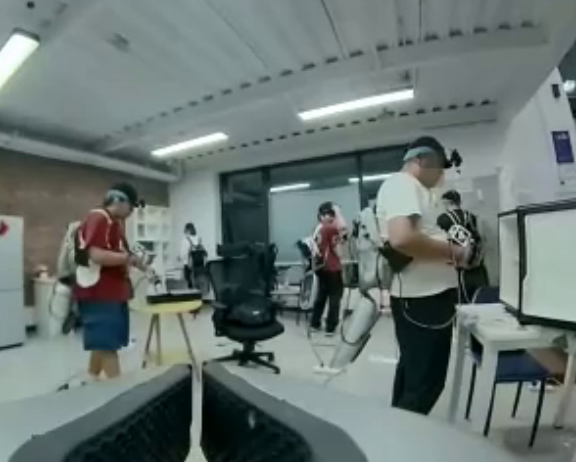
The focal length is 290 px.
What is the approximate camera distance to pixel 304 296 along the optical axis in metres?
4.387

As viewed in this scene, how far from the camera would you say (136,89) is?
2.802 m

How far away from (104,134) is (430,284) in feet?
14.819

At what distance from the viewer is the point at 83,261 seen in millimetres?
1543

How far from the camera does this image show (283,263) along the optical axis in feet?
17.323

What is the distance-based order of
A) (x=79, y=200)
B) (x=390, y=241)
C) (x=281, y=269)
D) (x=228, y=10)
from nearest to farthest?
(x=390, y=241)
(x=228, y=10)
(x=79, y=200)
(x=281, y=269)

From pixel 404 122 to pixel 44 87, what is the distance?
15.957ft

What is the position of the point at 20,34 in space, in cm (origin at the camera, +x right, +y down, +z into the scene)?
(-158.8, -129.9, 114.9)

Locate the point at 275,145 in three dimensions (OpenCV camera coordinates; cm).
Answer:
(-18.2, -148.4, 515.7)

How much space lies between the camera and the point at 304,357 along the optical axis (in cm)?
295.1

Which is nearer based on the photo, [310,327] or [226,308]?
[226,308]

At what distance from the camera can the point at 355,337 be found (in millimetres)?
1438

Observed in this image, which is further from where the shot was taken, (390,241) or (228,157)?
(228,157)

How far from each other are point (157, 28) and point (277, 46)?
1.084 meters

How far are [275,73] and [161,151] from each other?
196.0 cm

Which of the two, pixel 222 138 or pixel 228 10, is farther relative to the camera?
pixel 222 138

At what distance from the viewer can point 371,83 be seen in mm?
3329

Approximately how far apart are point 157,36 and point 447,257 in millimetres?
2571

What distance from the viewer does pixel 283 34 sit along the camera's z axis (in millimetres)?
2347

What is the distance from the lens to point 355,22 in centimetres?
228.4

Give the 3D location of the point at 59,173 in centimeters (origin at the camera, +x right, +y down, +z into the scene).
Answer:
(-327.7, -87.1, 343.0)

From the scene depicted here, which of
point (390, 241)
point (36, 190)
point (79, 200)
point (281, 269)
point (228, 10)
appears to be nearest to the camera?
point (390, 241)

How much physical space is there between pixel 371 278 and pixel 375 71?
7.344 feet
